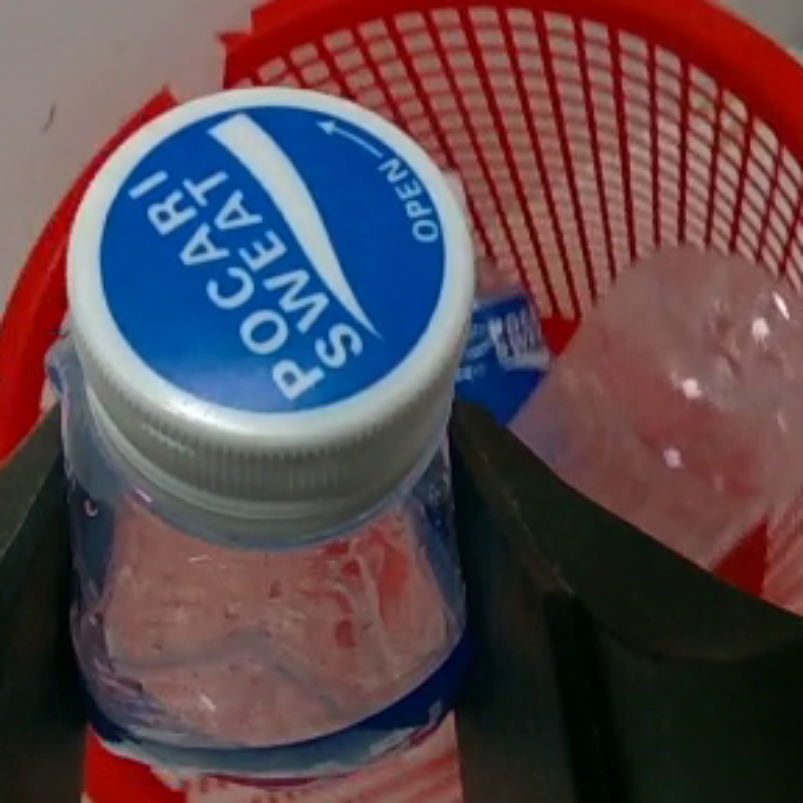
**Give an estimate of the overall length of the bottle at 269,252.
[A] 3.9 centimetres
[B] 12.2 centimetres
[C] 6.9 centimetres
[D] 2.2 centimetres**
C

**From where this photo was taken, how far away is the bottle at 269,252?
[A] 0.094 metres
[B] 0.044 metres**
A

